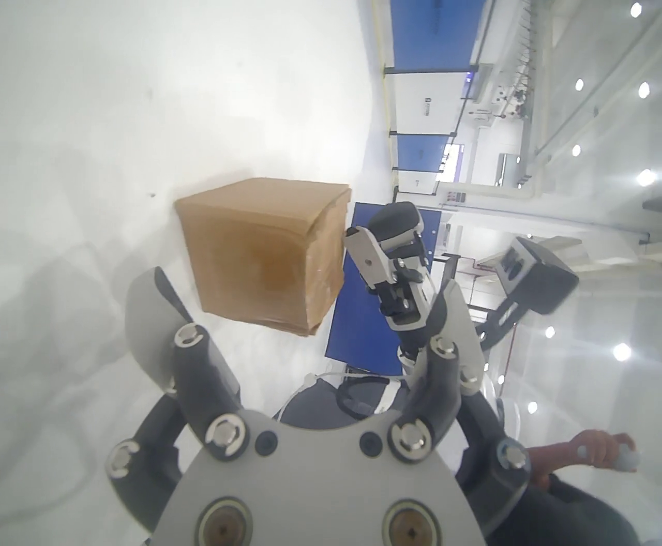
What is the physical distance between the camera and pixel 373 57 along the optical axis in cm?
286.9

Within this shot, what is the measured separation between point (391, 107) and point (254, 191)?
15.701 ft

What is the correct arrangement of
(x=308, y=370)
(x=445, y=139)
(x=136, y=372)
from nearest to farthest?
(x=136, y=372)
(x=308, y=370)
(x=445, y=139)

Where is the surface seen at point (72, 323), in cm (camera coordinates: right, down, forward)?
(-10.7, 2.2, 10.0)

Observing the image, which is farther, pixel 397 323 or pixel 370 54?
pixel 370 54

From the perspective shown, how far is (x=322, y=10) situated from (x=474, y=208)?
6092 mm

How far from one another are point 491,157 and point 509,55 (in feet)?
6.305

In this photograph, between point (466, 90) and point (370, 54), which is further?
point (466, 90)

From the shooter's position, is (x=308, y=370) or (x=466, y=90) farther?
(x=466, y=90)

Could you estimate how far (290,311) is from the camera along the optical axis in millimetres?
139

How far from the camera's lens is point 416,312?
0.701ft

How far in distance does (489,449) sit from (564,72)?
23.615ft

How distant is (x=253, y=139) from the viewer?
0.629 ft

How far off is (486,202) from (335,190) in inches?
247.71

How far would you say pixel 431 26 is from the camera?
2571 mm

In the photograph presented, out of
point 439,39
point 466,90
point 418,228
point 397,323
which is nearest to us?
point 397,323

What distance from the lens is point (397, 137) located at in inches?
176.92

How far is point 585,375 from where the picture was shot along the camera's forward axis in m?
4.280

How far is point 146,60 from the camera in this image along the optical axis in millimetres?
107

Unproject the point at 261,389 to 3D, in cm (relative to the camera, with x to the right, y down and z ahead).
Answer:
(-7.0, 13.7, 28.9)

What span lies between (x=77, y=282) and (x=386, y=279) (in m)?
0.178

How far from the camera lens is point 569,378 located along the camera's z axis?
4555 mm

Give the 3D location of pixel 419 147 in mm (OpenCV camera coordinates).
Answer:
(1853, -2363, 4603)
